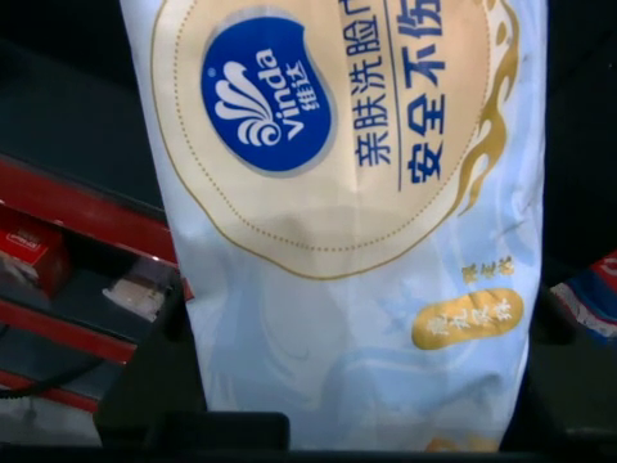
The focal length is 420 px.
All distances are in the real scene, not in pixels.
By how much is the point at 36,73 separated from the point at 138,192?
0.17m

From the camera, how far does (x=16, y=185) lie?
37.0 centimetres

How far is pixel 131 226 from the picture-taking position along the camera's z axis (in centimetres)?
37.4

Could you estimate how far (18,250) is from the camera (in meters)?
0.62

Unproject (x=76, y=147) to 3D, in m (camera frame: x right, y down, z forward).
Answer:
(-0.212, -0.077, 0.386)

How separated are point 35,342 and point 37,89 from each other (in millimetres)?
847

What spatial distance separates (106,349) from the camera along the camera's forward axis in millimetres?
723

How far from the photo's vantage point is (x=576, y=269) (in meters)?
0.41

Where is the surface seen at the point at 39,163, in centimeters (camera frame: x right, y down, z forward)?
(-23.5, -5.9, 36.9)

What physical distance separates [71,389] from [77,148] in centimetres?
85.4

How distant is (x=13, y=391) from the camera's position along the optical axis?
3.226ft

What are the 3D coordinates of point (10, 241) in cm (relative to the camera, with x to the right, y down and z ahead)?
(-43.6, 1.4, 62.1)

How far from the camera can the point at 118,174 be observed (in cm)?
38.2

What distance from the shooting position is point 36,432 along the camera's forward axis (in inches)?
39.83

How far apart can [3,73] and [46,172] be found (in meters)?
0.12

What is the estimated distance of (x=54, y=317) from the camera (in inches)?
27.77

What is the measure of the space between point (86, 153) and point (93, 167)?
0.68 inches
